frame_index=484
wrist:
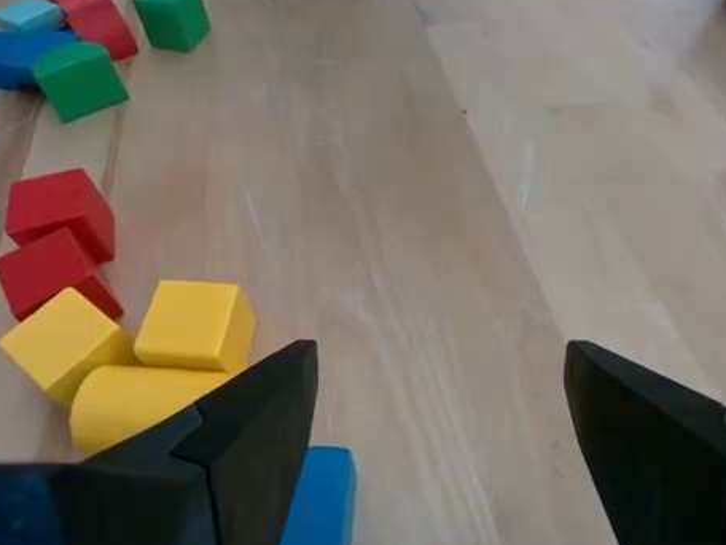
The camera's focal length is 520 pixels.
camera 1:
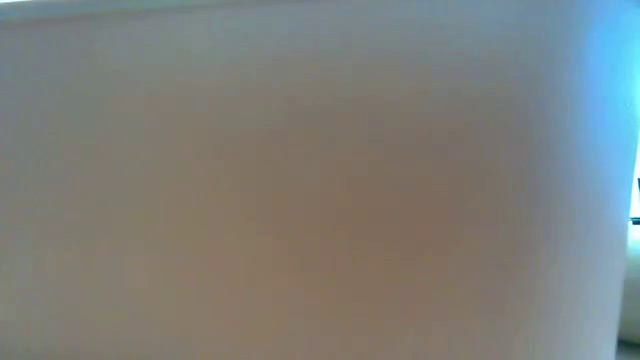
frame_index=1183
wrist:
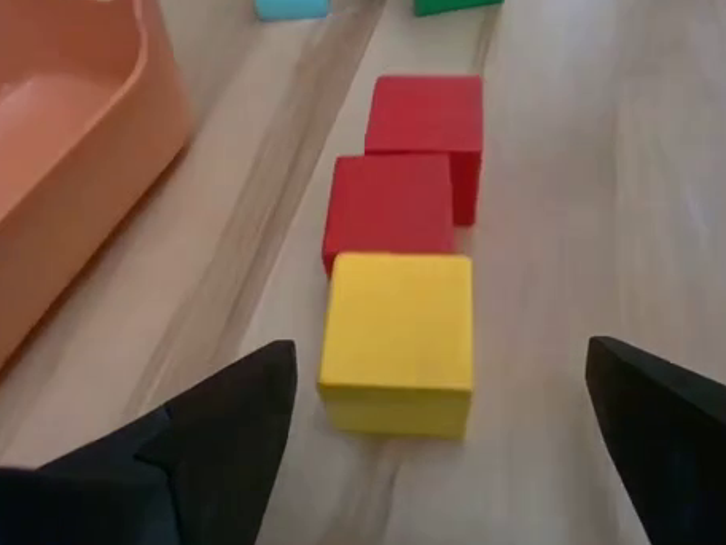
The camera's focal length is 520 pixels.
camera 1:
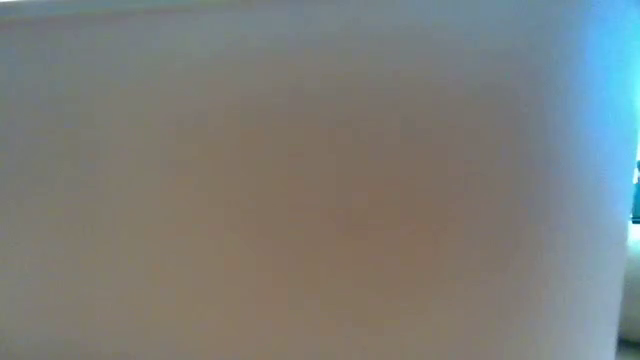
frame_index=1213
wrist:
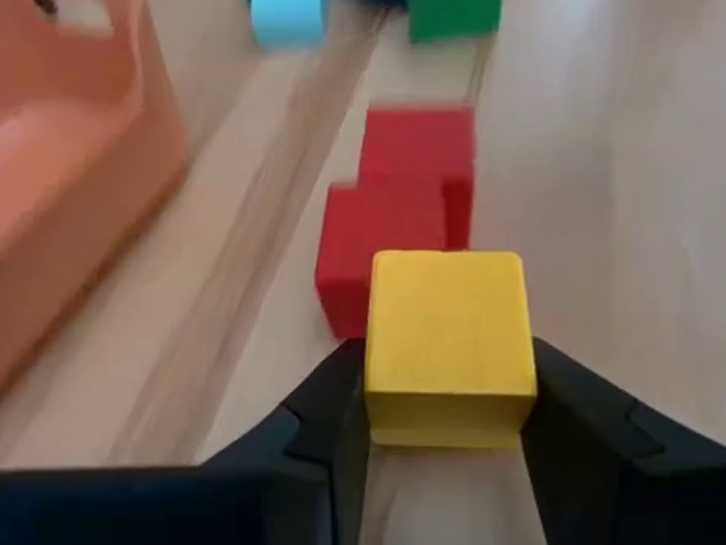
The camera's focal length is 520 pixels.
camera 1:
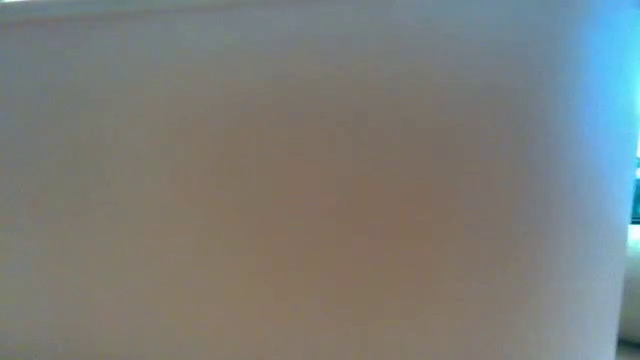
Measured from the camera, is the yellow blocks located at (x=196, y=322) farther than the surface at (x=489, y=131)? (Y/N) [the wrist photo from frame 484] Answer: N
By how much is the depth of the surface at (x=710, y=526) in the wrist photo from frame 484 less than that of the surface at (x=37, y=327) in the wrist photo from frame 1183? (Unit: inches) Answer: 3.3
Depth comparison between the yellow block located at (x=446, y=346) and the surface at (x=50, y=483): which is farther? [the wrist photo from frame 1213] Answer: yellow block located at (x=446, y=346)
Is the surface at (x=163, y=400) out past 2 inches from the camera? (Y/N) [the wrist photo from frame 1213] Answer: Y
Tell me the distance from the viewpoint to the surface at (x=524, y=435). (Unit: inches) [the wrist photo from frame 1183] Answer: 4.5
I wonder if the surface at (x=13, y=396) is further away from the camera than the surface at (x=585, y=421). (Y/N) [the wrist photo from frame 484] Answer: Y
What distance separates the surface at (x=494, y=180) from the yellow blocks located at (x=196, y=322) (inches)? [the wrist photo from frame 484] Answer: 6.1
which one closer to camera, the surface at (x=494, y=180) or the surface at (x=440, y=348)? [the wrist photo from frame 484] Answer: surface at (x=440, y=348)
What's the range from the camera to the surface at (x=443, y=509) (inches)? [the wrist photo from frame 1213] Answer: 4.3
